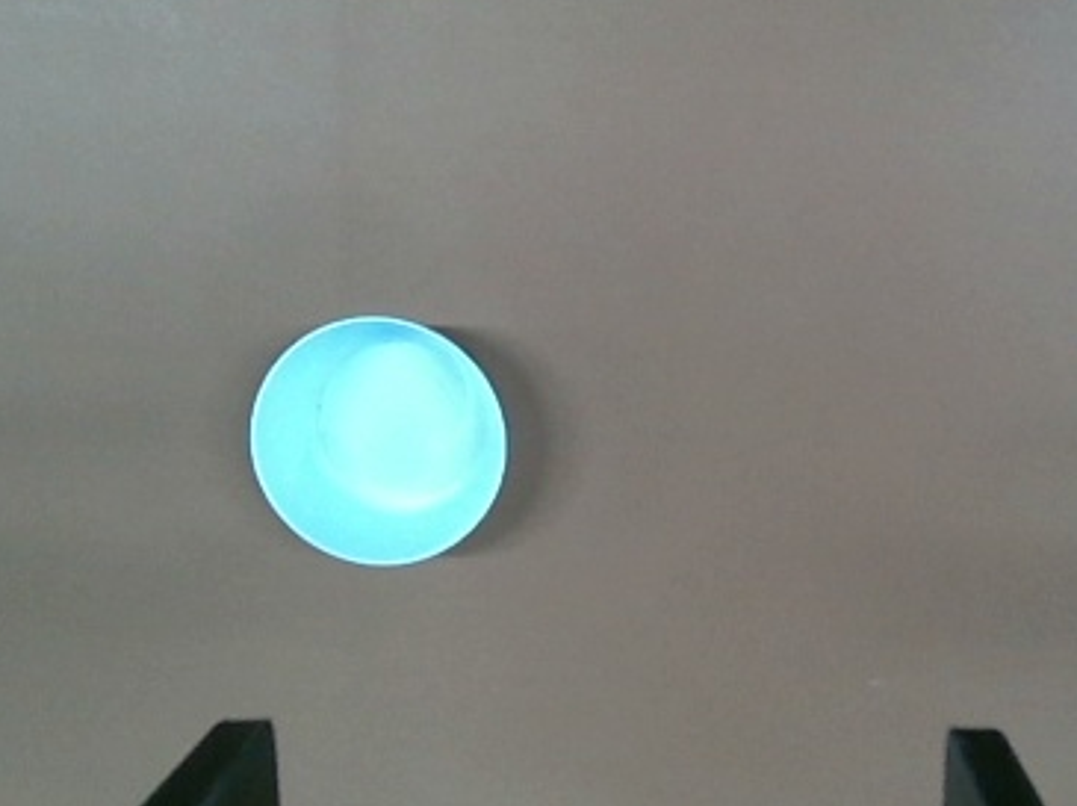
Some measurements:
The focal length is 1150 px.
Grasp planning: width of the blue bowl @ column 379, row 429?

About 4.7 inches

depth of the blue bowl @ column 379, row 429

About 22.6 inches

